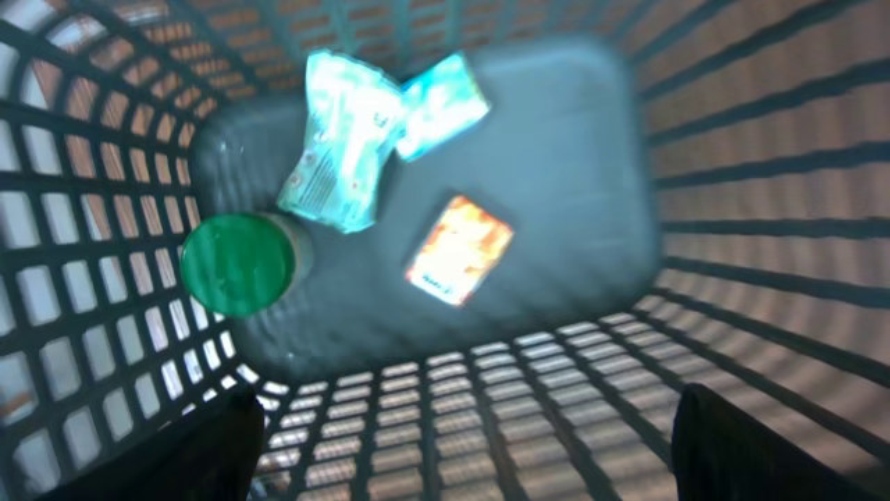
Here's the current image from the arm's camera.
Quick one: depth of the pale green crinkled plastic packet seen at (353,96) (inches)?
Maybe 12.5 in.
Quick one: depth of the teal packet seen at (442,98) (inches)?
Maybe 13.1 in.
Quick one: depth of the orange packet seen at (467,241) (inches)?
Maybe 13.4 in.
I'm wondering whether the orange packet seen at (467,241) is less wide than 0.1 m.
yes
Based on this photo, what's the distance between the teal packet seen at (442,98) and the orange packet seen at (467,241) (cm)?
Around 10.8 cm.
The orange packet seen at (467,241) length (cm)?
I'd put the orange packet seen at (467,241) at 7.4 cm.
